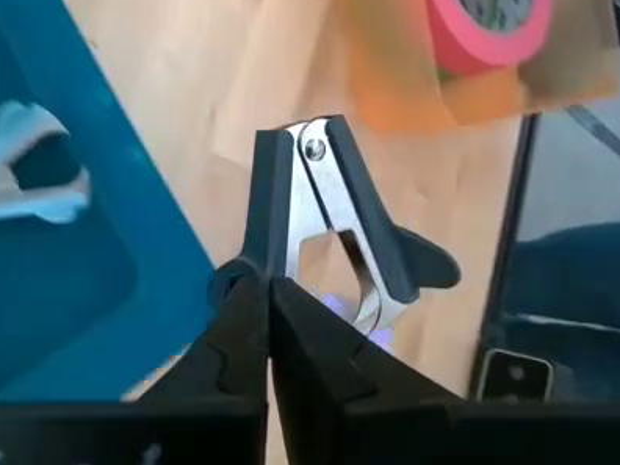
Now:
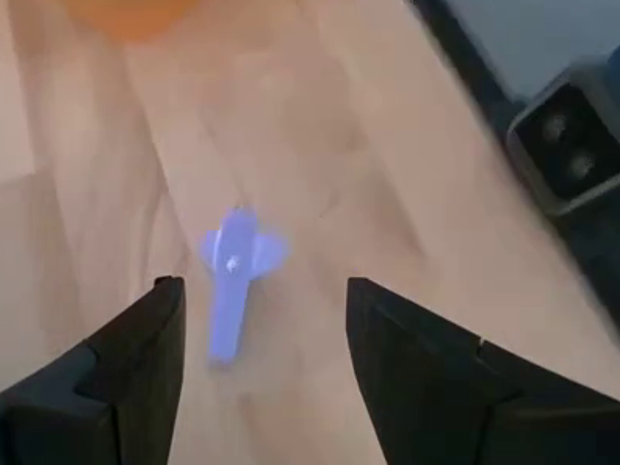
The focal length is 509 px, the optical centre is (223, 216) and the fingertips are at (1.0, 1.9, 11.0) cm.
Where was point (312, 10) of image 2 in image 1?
[459, 193]
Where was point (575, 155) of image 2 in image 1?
[510, 393]
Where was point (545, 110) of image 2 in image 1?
[518, 360]
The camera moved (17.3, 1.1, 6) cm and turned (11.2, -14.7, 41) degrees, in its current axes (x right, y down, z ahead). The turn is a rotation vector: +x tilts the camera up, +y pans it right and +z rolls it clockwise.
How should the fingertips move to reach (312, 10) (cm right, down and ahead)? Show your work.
In image 1: (459, 193)
Lens distortion: small
Corrected for the turn = (459, 193) rotated by (-11.2, 14.7, -41) degrees = (571, 70)
Disparity in x = 571 − 312 = 259 px
Pixels from centre = 571 − 223 = 348 px
Depth = (focal length × move right − pixels from centre × move ahead) / disparity = (509 × 17.3 − 348 × 6) / 259 = (8805.7 − 2088) / 259 = 6717.7 / 259 = 25.9 cm
Right of the camera = (x − centre x) × depth / focal length = (312 − 223) × 25.9 / 509 = 4.5 cm
Down from the camera = (y − centre y) × depth / focal length = (10 − 216) × 25.9 / 509 = -10.5 cm
From the fingertips = (right, down, depth) − fingertips = (4.5, -10.5, 25.9) − (1.0, 1.9, 11.0) = (3.5, -12.4, 14.9) cm
Between the fingers? no
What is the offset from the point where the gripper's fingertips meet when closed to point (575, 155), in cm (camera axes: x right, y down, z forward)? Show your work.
In image 1: (510, 393)
Lens distortion: small
Corrected for the turn = (510, 393) rotated by (-11.2, 14.7, -41) degrees = (836, 195)
Disparity in x = 836 − 575 = 261 px
Pixels from centre = 836 − 223 = 613 px
Depth = (focal length × move right − pixels from centre × move ahead) / disparity = (509 × 17.3 − 613 × 6) / 261 = (8805.7 − 3678) / 261 = 5127.7 / 261 = 19.6 cm
Right of the camera ≈ 13.7 cm
Down from the camera ≈ -2.4 cm
From the fingertips = (right, down, depth) − fingertips = (13.7, -2.4, 19.6) − (1.0, 1.9, 11.0) = (12.7, -4.3, 8.6) cm
Between the fingers? no
